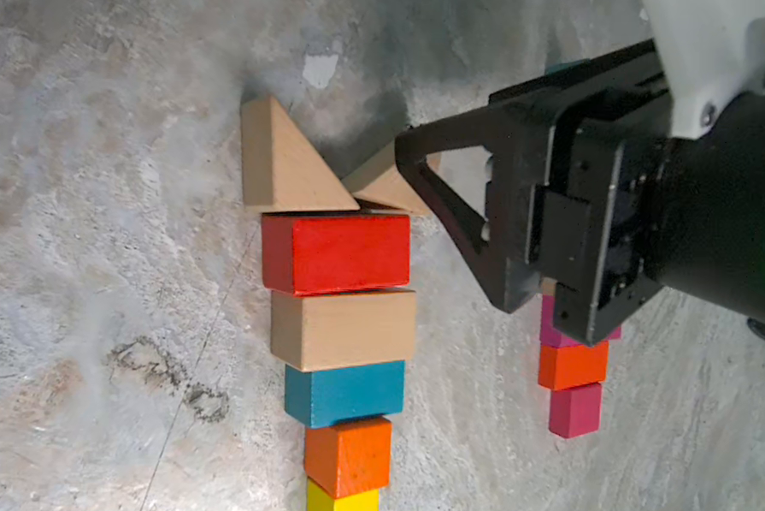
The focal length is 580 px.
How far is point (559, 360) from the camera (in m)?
0.343
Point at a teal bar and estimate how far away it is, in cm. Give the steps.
Pixel: (344, 391)
Opposite edges: (285, 398), (403, 393)
Span in the image = sqrt((403 - 285)^2 + (398 - 393)^2) = 118 px
Real span: about 5.5 cm
Distance from the camera = focal length * real span / span in the image = 580 * 5.5 / 118 = 27.0 cm
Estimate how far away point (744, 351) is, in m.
0.485
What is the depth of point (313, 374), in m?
0.244
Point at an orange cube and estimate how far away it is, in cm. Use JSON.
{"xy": [348, 455], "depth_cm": 25.2}
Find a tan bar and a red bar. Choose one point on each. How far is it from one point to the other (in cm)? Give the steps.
Tan bar: at (344, 331), depth: about 24.4 cm
Red bar: at (335, 254), depth: about 23.7 cm
Gap across the image: about 3.0 cm
Depth gap = 24.4 - 23.7 = 0.7 cm
Total distance = sqrt(gap across the image^2 + depth gap^2) = sqrt(3.0^2 + 0.7^2) = 3.1 cm
